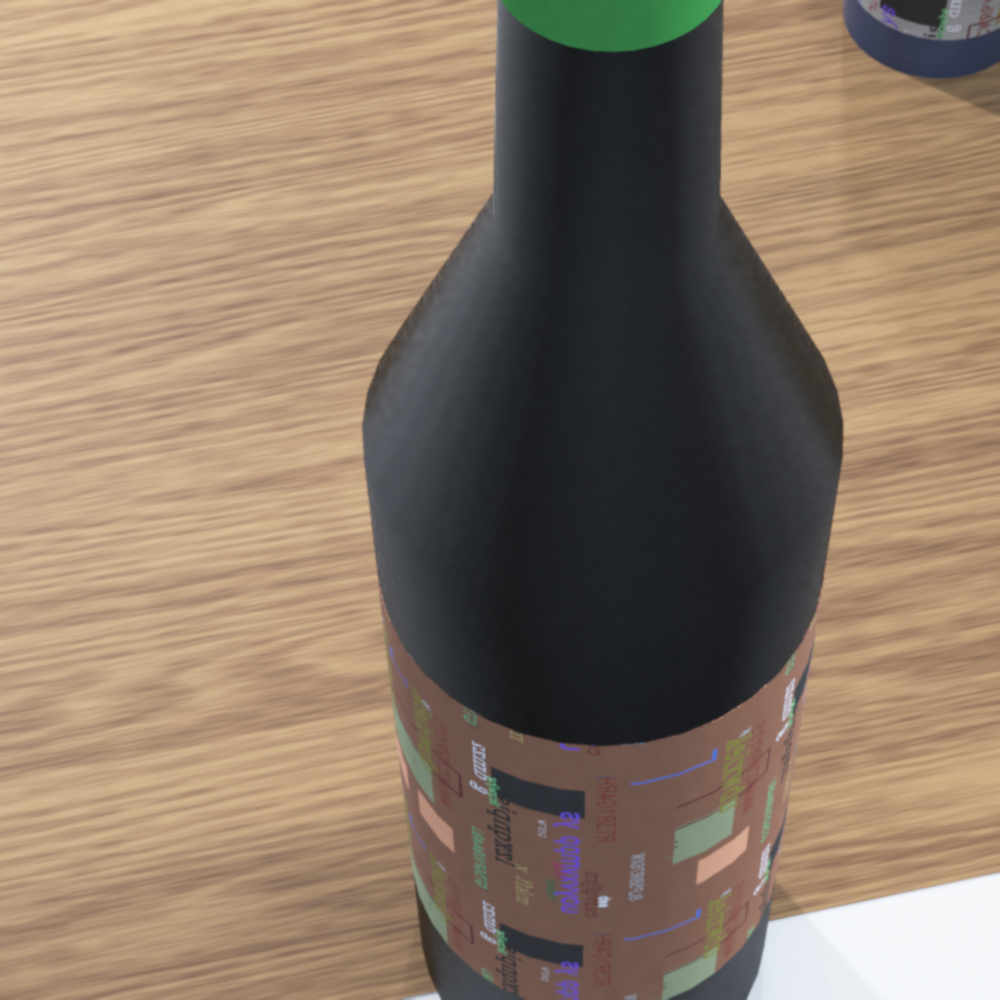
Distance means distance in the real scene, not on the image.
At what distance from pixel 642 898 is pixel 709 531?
0.108 metres

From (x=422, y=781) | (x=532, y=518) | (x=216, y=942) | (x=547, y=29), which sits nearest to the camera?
(x=547, y=29)

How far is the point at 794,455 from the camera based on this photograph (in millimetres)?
369

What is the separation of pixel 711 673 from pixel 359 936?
18.2 cm

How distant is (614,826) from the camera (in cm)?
42.2

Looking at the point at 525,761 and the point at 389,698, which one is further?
the point at 389,698

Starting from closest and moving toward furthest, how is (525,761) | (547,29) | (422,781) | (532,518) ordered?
(547,29) < (532,518) < (525,761) < (422,781)

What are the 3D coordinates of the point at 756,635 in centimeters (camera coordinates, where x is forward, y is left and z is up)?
(38.5, -4.0, -2.1)

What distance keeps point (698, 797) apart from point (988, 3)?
1.041ft

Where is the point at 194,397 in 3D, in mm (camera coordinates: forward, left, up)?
(626, 78, 26)

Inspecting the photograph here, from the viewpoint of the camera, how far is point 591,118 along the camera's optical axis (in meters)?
0.311

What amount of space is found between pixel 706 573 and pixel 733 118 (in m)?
0.332

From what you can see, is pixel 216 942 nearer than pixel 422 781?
No

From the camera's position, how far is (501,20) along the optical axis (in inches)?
12.25

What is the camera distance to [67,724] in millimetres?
574

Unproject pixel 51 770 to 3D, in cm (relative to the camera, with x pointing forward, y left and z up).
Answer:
(56.7, 10.3, -6.2)

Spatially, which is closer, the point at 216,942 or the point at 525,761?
the point at 525,761

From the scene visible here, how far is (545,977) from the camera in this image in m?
0.479

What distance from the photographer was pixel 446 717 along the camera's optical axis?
1.349 ft

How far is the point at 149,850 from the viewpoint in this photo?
0.555 meters

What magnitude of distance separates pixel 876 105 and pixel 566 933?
30.2 centimetres

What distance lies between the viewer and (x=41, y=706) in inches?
22.71

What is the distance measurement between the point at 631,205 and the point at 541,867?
0.510ft
